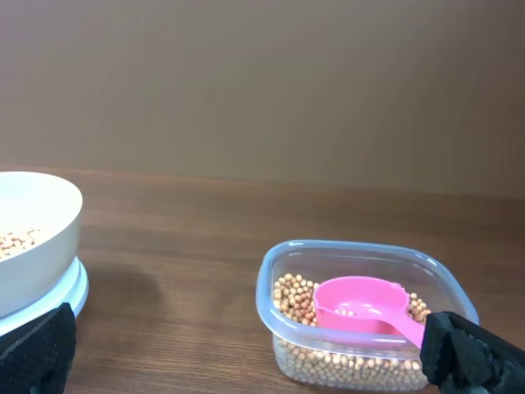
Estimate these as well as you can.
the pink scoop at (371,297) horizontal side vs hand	right
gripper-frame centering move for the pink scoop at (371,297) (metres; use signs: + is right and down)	[0.099, 0.143]
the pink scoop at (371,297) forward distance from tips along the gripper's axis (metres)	0.181
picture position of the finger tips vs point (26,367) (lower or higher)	higher
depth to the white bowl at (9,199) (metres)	0.367
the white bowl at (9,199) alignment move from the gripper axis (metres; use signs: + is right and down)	[-0.247, 0.087]
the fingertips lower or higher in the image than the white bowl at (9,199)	lower
